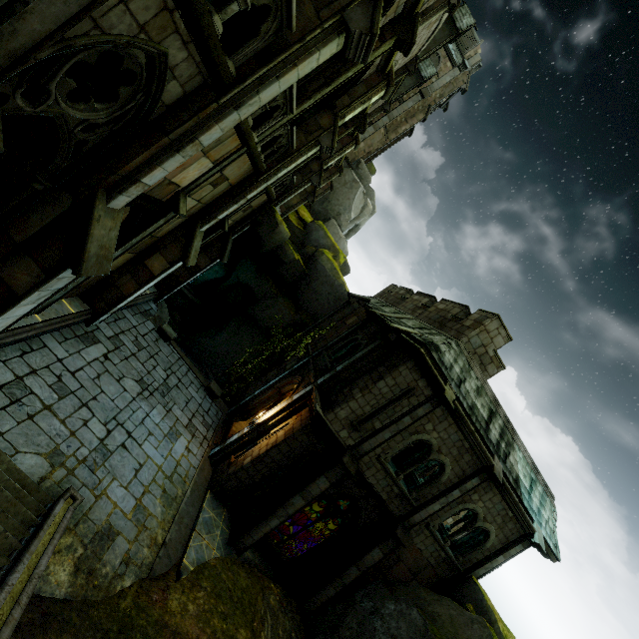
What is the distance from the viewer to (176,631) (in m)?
7.57

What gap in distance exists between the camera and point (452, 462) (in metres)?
12.3

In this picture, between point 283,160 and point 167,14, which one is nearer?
point 167,14

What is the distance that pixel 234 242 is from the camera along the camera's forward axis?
66.6 ft

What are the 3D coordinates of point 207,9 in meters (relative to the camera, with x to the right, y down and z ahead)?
(-1.39, -3.83, 3.94)

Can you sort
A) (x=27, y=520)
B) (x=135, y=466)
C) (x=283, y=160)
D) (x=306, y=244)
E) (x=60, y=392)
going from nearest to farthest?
(x=27, y=520), (x=60, y=392), (x=135, y=466), (x=283, y=160), (x=306, y=244)

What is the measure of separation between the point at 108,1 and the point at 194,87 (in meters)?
2.12

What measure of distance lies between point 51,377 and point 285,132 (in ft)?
33.3

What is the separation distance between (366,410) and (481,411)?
15.8 feet

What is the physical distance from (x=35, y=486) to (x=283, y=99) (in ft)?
35.5

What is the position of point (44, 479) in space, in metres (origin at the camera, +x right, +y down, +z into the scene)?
(-6.62, 3.86, 7.69)

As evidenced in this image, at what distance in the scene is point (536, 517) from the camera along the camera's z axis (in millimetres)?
13469

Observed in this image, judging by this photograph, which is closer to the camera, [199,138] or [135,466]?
[199,138]

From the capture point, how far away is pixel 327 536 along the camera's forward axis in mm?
13117

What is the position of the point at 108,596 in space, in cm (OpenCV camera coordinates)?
(-490, 643, 741)

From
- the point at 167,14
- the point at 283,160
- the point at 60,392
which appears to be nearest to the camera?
the point at 167,14

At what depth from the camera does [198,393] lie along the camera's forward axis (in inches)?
639

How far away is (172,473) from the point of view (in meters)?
11.4

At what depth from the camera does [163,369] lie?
1479 centimetres

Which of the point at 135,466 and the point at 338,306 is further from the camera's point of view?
the point at 338,306

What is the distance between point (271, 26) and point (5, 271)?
20.9 feet

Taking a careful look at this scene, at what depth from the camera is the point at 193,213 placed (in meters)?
11.4

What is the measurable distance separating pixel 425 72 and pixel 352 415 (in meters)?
30.3
